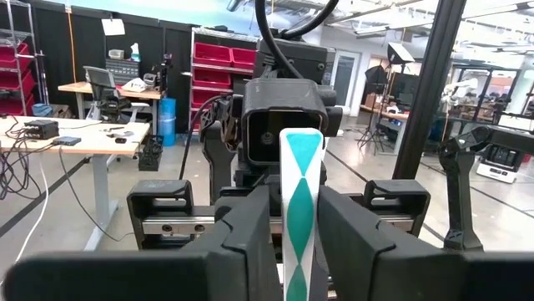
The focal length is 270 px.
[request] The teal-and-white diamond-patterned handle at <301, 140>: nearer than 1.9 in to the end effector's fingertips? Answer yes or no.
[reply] Yes.
